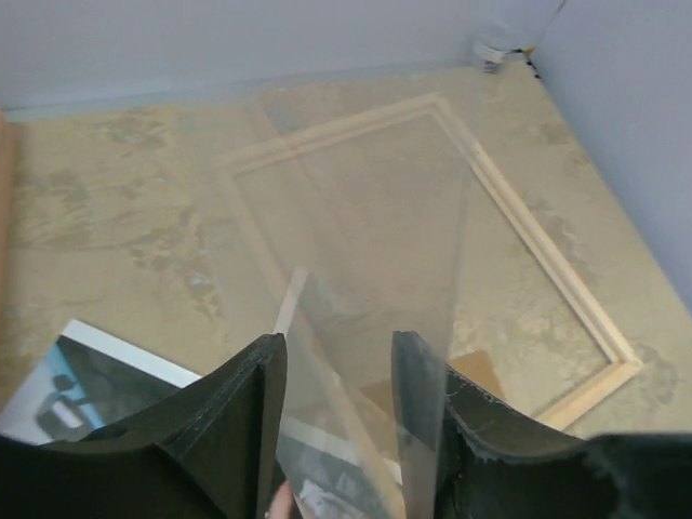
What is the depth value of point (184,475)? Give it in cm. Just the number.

6.8

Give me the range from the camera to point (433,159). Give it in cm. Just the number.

61.5

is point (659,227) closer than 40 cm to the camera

no

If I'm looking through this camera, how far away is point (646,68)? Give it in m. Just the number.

0.604

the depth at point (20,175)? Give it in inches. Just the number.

19.8

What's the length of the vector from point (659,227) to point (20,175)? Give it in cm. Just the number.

79.8

